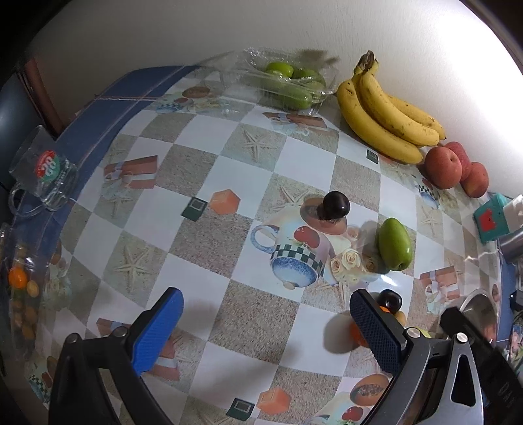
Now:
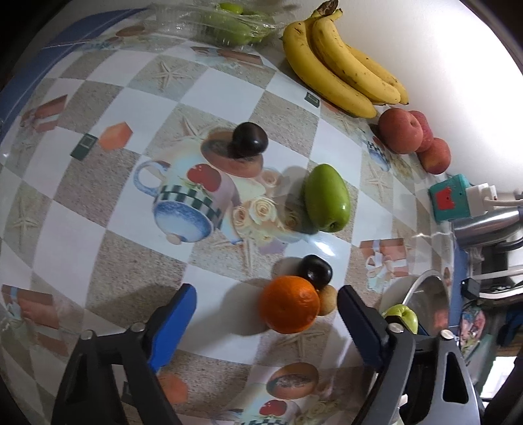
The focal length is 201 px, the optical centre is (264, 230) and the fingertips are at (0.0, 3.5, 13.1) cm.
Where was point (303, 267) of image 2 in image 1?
[381, 299]
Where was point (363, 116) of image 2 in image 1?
[412, 163]
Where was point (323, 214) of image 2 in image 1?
[393, 257]
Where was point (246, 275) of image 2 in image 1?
[342, 308]
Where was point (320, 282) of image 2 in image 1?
[394, 309]
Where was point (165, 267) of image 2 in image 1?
[283, 307]
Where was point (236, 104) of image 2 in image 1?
[318, 171]
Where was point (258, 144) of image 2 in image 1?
[344, 208]
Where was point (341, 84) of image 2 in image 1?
[392, 138]
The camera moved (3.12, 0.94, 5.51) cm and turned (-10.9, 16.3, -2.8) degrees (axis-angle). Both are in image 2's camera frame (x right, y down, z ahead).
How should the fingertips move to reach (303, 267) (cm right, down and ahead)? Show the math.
Match in image 1: (381, 299)
Lens distortion: too large to triangulate
Estimated depth ≈ 13.9 cm
Right of the camera = (x - centre x) × depth / focal length = (303 - 264) × 13.9 / 201 = 2.7 cm
Down from the camera = (y - centre y) × depth / focal length = (267 - 230) × 13.9 / 201 = 2.6 cm
From the fingertips = (right, down, depth) - fingertips = (2.7, 2.6, 13.9) - (0.0, 3.5, 13.1) = (2.7, -0.9, 0.8) cm
Between the fingers? maybe
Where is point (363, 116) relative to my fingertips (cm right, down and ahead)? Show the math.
Match in image 1: (412, 163)
Lens distortion: too large to triangulate
Estimated depth ≈ 21.5 cm
Right of the camera ≈ 13.3 cm
Down from the camera ≈ -15.3 cm
From the fingertips = (right, down, depth) - fingertips = (13.3, -15.3, 21.5) - (0.0, 3.5, 13.1) = (13.3, -18.8, 8.4) cm
Between the fingers? no
